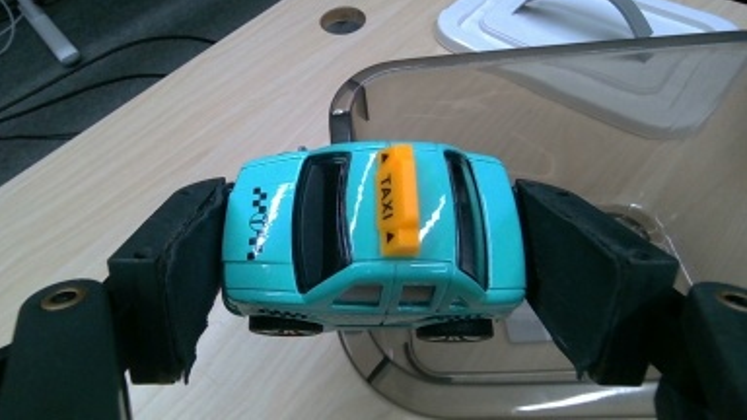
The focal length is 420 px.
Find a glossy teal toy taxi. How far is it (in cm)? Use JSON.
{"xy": [370, 232], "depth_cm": 6.7}
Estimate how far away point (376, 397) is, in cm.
24.7
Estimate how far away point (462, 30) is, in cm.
41.6
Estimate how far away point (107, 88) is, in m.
1.395
